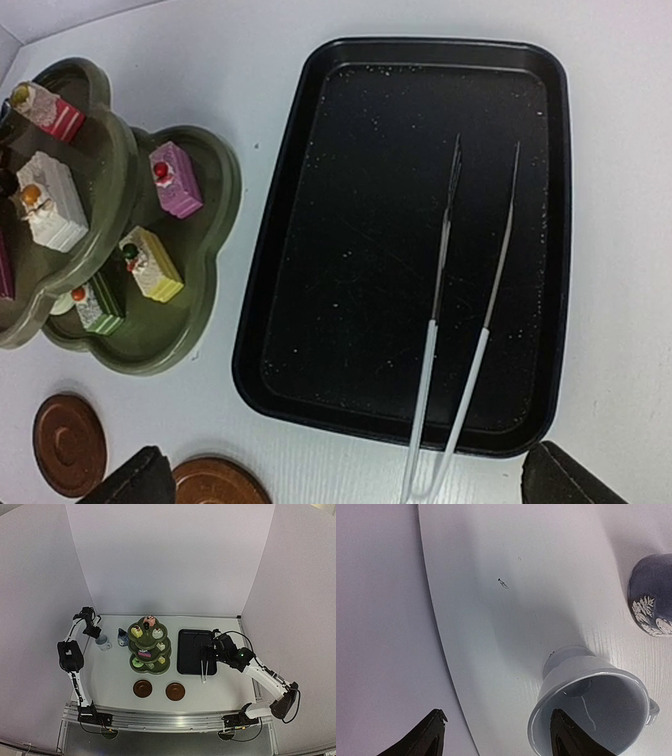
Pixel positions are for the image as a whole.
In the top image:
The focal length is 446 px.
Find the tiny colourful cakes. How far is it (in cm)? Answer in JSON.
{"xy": [176, 181], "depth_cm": 37.4}
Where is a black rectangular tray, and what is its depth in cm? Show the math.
Location: (296, 262)
Edges: (263, 216), (568, 260)
Apparent span = √((568 - 263)² + (260 - 216)²) = 308 px
Real span ≈ 24.0 cm
Depth = focal length × real span / apparent span = 446 × 24.0 / 308 = 34.8 cm
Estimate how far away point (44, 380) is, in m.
0.397
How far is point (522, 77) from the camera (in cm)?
36.9
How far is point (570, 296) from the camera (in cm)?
30.8
